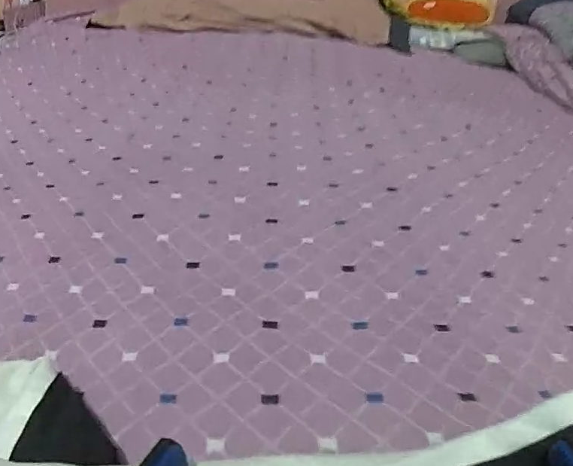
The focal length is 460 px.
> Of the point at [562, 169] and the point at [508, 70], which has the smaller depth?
point at [562, 169]
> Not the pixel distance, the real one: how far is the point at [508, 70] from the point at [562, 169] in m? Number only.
0.687
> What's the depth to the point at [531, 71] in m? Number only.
1.010
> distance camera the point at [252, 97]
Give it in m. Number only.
0.644
